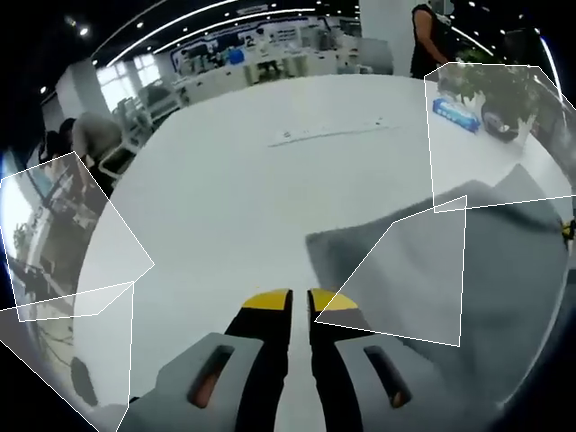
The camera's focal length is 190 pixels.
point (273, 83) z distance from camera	71.6 centimetres
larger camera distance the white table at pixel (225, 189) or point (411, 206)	The white table at pixel (225, 189)
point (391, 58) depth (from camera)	155.0 centimetres
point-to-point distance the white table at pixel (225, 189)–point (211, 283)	14.8 centimetres
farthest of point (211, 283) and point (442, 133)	Point (442, 133)
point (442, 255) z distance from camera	16.5 centimetres
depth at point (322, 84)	62.0 centimetres
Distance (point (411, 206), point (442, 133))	30.7 centimetres
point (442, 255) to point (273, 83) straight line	86.8 centimetres
